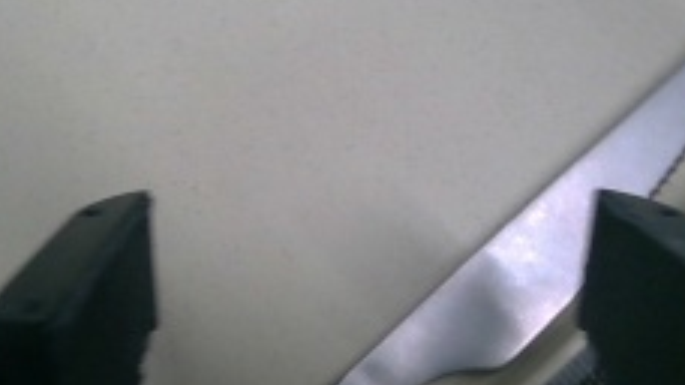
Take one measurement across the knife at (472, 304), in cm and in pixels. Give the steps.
Actual size ≈ 2.1 cm
Opposite edges: (449, 278), (517, 354)
Size in the image = √((517 − 449)² + (354 − 278)²) = 102 px
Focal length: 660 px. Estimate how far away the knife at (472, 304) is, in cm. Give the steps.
Depth = focal length × actual size ÷ size in the image = 660 × 2.1 ÷ 102 = 13.6 cm
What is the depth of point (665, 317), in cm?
7.8
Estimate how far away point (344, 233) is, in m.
0.146
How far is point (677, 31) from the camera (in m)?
0.149
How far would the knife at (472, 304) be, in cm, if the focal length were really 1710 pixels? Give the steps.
Depth = focal length × actual size ÷ size in the image = 1710 × 2.1 ÷ 102 = 35.2 cm
